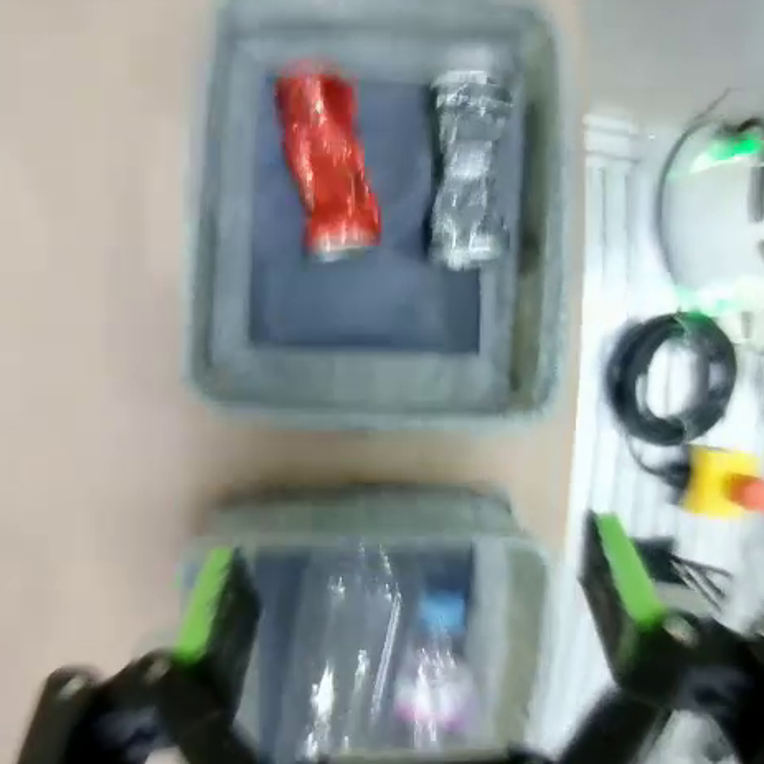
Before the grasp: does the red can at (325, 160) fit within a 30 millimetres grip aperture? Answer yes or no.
No.
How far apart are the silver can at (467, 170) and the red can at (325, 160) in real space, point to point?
I'd say 90 millimetres.
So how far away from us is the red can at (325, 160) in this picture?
Around 349 millimetres.
